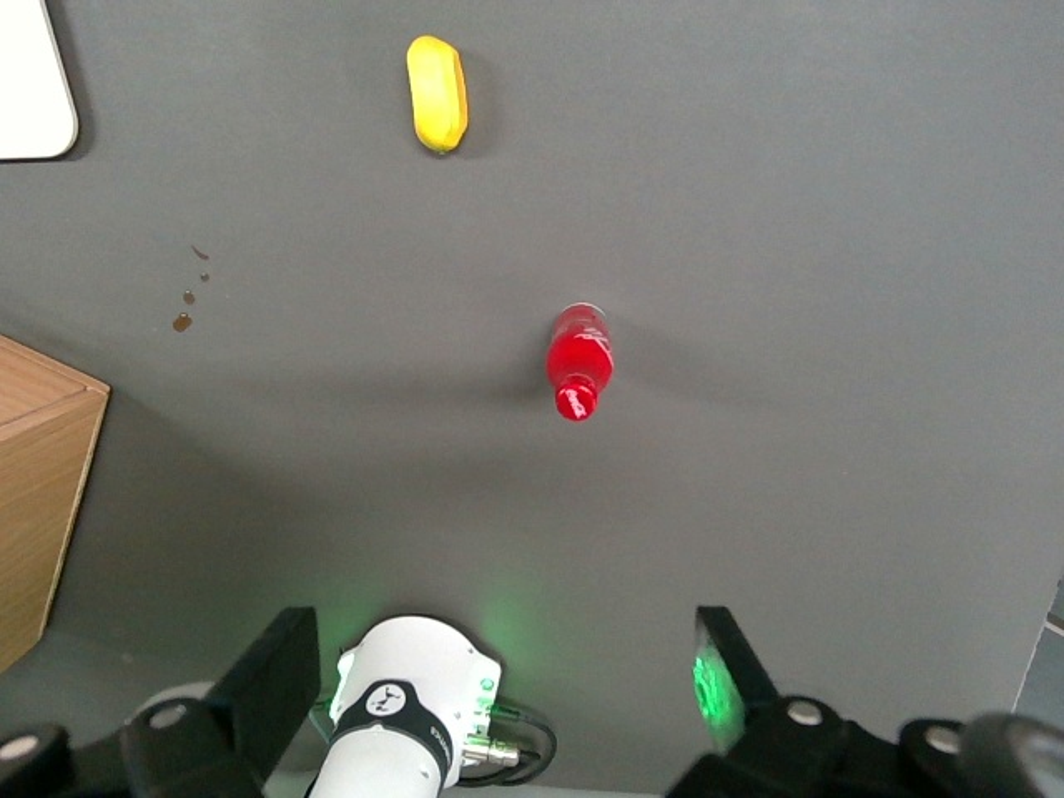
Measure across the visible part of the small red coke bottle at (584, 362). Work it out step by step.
True size ≈ 4.8 cm
Endpoints: (547, 362), (612, 362)
Size in pixels = 612 − 547 = 65 px
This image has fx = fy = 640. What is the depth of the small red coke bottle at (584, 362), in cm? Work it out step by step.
Depth = focal length × true size / size in pixels = 640 × 4.8 / 65 = 47.3 cm
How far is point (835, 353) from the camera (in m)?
0.587
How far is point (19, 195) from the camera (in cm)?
58.0
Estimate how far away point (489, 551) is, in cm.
68.3
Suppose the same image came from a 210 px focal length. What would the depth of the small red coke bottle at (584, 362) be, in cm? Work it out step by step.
Depth = focal length × true size / size in pixels = 210 × 4.8 / 65 = 15.5 cm
